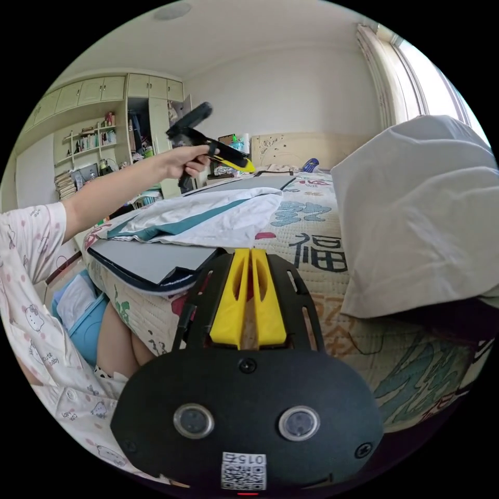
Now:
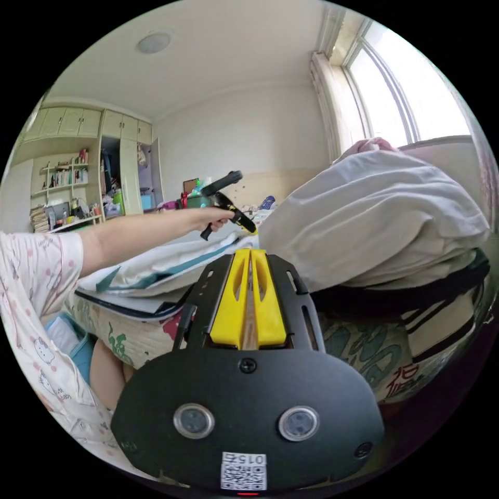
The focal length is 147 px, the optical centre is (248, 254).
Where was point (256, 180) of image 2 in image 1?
[298, 140]
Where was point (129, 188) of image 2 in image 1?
[161, 145]
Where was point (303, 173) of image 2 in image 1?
[351, 140]
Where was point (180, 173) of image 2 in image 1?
[215, 129]
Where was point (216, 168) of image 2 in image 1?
[254, 126]
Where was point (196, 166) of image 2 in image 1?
[234, 122]
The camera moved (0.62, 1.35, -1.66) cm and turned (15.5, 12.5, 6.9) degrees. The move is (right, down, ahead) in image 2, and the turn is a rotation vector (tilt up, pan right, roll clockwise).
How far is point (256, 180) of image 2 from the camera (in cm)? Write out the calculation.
Match in image 1: (298, 140)
Lens distortion: too large to triangulate
Estimated depth ~ 273.0 cm
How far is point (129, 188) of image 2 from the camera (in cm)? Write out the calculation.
Match in image 1: (161, 145)
Lens distortion: too large to triangulate
Estimated depth ~ 242.7 cm
